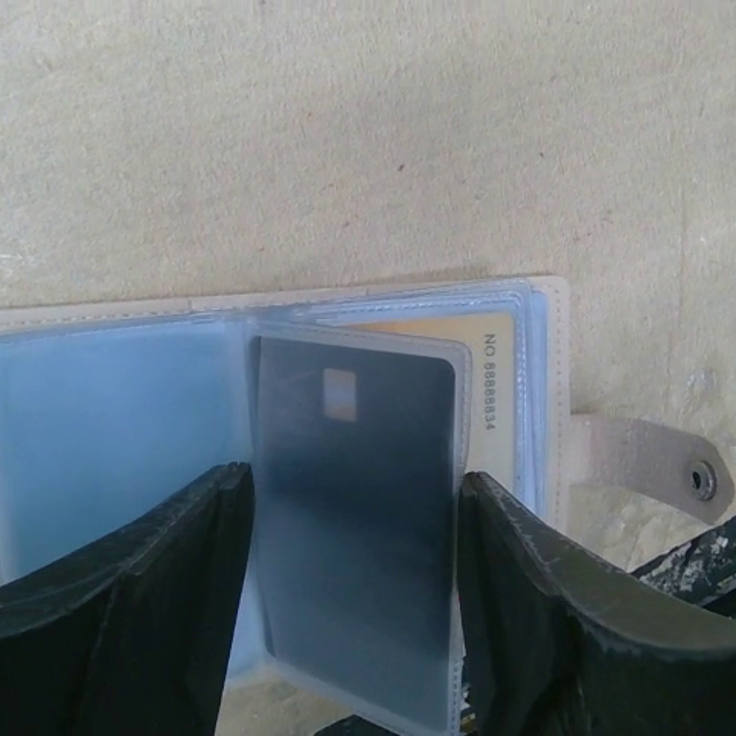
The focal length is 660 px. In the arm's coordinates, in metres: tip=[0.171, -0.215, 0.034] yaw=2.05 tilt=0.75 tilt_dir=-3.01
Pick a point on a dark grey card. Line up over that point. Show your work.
Dark grey card: at (354, 422)
Where the gripper would land: (350, 481)
Offset right in the image: about 0.000 m
Offset up in the image: about 0.015 m
Image right, in the arm's axes = (cos(yaw), sin(yaw)) = (cos(2.05), sin(2.05)) = (-0.461, 0.887)
Image up, in the arm's axes = (-sin(yaw), cos(yaw)) = (-0.887, -0.461)
Move = offset right * image right + offset up * image up = 0.000 * (-0.461, 0.887) + 0.015 * (-0.887, -0.461) = (-0.013, -0.007) m
Goal = tip + move = (0.171, -0.215) + (-0.013, -0.007) = (0.158, -0.222) m
Length of the move = sqrt((-0.013)^2 + (-0.007)^2) = 0.015 m
Already lined up (within 0.02 m)? 0.015 < 0.02, so yes
